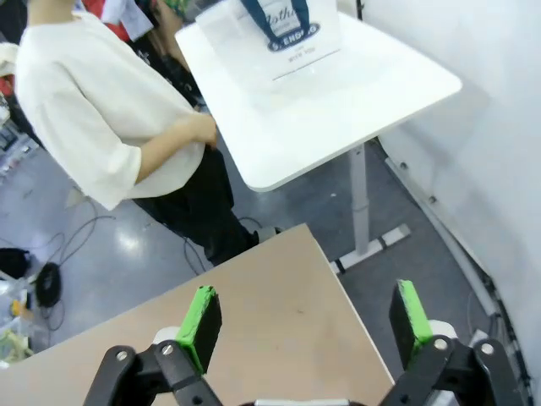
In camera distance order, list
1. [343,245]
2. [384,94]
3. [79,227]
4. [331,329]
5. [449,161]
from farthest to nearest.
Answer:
1. [79,227]
2. [343,245]
3. [449,161]
4. [384,94]
5. [331,329]

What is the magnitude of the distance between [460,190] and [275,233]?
853 mm

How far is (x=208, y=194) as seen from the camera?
2.604 feet

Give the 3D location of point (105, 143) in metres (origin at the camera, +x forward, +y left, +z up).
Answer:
(0.469, 0.294, 0.113)

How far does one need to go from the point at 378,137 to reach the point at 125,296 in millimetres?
1638

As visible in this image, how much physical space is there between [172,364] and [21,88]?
1.782ft

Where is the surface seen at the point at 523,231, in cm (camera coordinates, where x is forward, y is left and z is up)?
(71.3, -75.3, -6.8)

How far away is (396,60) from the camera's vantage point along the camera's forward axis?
0.638m

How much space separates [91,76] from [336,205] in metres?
1.236

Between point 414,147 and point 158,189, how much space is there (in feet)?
3.471

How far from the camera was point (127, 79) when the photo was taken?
1.636 feet

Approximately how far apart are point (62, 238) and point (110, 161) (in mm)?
1994

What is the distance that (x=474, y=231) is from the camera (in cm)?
101.7

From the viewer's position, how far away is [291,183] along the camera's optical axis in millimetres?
1618

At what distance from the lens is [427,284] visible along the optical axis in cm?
116.2

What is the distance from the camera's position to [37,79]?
36.0 cm

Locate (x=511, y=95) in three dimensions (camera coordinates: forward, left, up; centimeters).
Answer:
(55.8, -58.3, 28.0)

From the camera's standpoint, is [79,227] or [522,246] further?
[79,227]

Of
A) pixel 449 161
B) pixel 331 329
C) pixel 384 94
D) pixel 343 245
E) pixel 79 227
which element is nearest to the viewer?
pixel 331 329

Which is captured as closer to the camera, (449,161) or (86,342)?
(86,342)

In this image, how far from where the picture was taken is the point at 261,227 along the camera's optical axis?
1.515 m

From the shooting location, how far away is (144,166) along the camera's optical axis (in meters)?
0.530

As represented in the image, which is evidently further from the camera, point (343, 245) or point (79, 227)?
point (79, 227)
